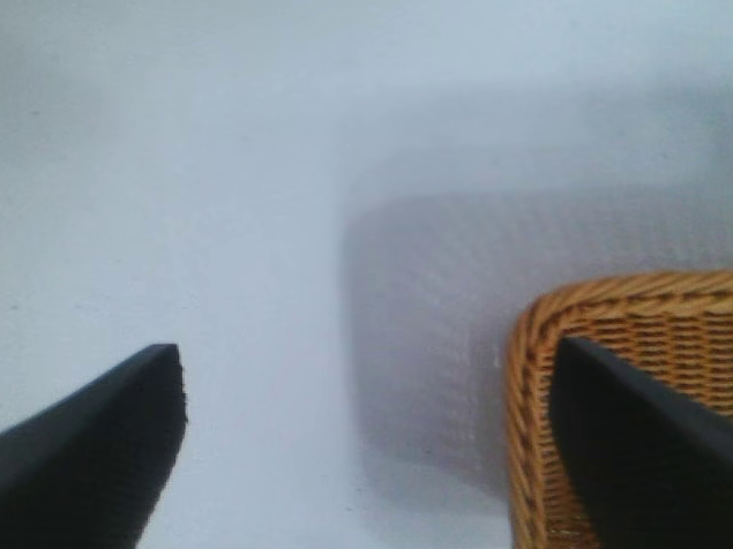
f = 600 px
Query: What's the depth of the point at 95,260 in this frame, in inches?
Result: Roughly 11.8 in
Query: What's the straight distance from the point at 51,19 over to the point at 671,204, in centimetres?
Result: Roughly 33.3 cm
